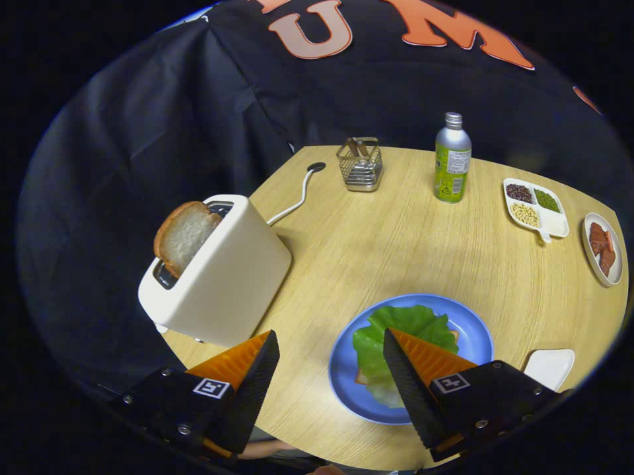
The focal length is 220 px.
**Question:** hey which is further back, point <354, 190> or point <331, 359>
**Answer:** point <354, 190>

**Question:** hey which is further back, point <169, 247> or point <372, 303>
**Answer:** point <372, 303>

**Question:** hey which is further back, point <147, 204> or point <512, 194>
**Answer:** point <147, 204>

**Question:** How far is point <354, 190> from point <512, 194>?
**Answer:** 14.0in

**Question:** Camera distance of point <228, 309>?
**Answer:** 10.0in

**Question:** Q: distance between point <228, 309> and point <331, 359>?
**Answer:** 5.9in

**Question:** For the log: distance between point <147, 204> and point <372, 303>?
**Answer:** 32.7in

